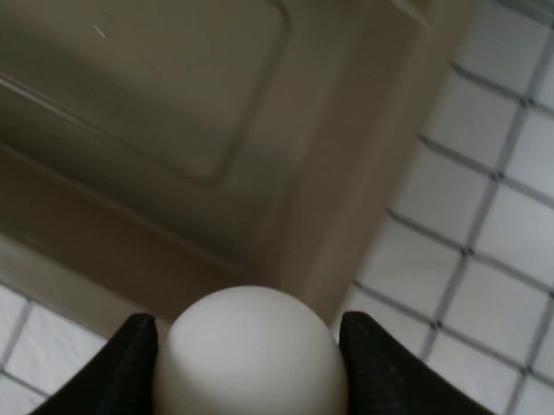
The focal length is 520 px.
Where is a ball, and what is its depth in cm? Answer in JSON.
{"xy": [250, 362], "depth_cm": 9.8}
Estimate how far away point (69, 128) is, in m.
0.267
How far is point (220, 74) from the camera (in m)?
0.263
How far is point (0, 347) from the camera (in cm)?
26.9
